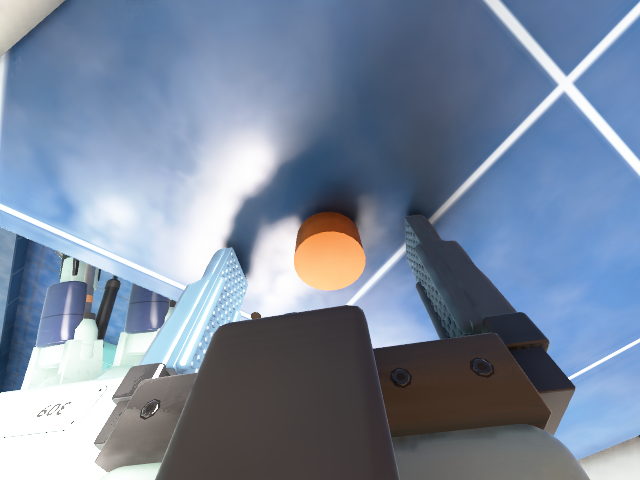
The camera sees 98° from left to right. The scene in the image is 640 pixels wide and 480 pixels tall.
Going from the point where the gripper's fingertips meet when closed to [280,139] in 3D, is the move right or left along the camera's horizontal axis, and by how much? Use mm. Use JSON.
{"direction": "left", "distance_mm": 19}

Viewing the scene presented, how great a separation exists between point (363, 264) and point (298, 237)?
0.119 feet

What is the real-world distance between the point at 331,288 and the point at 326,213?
4.0 centimetres

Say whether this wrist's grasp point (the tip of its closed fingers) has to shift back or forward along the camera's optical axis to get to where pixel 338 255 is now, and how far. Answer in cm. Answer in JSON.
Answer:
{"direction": "back", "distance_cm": 2.1}

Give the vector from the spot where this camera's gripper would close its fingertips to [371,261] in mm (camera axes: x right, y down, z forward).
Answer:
(30, 6, 8)

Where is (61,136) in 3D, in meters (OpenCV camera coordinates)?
(-0.119, -0.048, 0.128)

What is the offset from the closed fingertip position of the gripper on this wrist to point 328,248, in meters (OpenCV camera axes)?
(0.004, -0.003, -0.023)

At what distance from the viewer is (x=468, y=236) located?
15.8 cm

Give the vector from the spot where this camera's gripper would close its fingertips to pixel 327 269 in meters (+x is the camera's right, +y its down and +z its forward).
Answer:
(0.003, 0.008, -0.017)

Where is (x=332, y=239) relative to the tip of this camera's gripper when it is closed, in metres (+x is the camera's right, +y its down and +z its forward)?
(0.005, -0.008, -0.026)

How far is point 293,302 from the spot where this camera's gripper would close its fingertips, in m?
0.04

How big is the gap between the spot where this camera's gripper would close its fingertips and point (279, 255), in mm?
25

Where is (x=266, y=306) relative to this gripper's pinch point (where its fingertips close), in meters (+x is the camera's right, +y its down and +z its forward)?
(-0.036, 0.037, 0.025)

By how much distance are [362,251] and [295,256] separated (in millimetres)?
33

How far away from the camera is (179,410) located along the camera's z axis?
6.6 centimetres

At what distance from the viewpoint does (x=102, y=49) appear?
4.39 inches

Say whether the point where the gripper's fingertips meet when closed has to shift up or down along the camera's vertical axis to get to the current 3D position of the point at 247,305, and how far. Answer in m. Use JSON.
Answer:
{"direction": "down", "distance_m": 0.036}

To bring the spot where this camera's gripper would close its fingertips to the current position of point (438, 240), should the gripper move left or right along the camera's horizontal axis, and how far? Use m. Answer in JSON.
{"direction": "right", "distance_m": 0.051}

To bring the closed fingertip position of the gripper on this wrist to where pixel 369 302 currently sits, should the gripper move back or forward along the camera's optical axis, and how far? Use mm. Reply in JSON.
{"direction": "forward", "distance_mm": 24}

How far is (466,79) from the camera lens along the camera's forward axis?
118 mm
